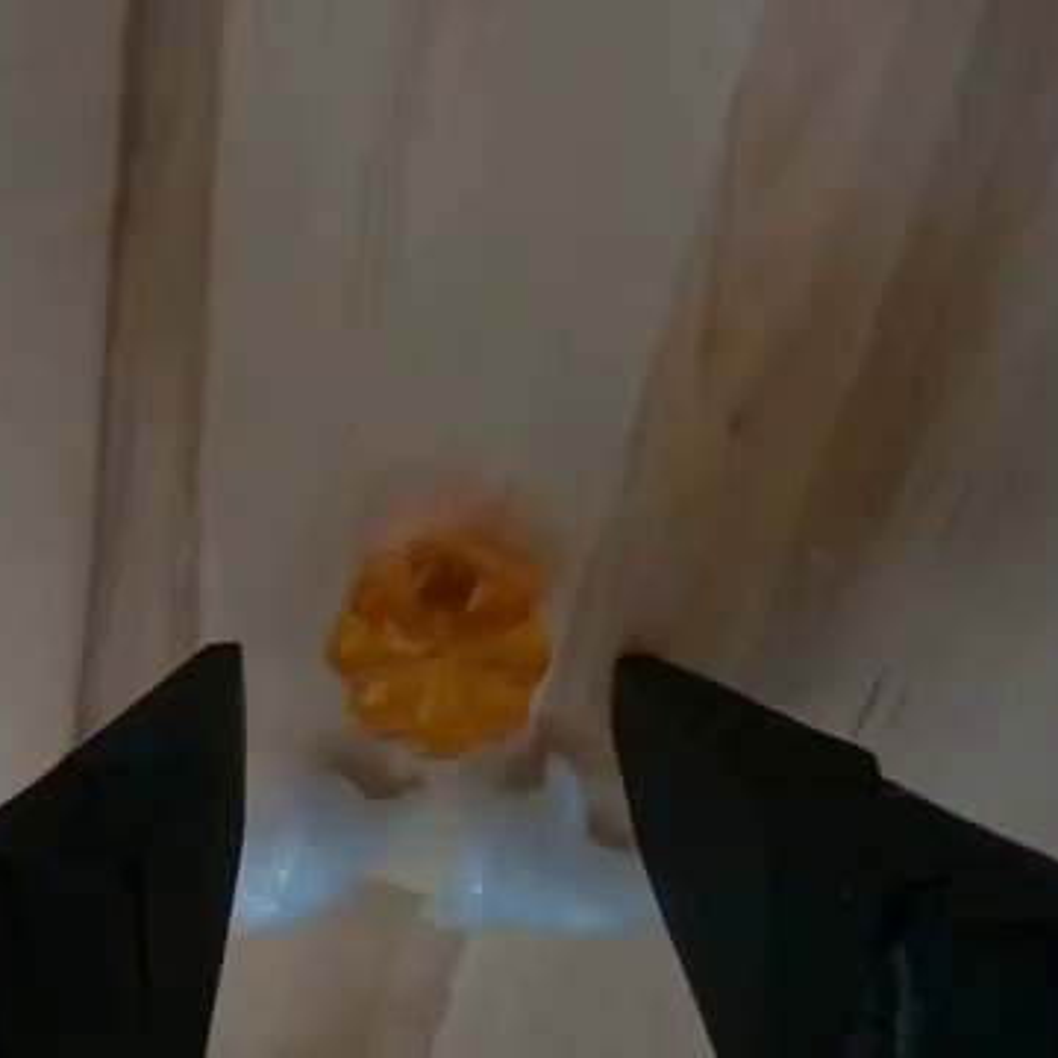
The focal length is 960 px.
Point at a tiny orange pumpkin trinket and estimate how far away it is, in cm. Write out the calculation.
Position in the image: (442, 642)
Edge pixels: (403, 740), (485, 541)
Span in pixels = √((485 - 403)² + (740 - 541)²) = 215 px
Real span ≈ 2.3 cm
Depth = focal length × real span / span in pixels = 960 × 2.3 / 215 = 10.3 cm
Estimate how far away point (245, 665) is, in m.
0.111
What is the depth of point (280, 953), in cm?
13.5
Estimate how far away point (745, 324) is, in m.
0.084
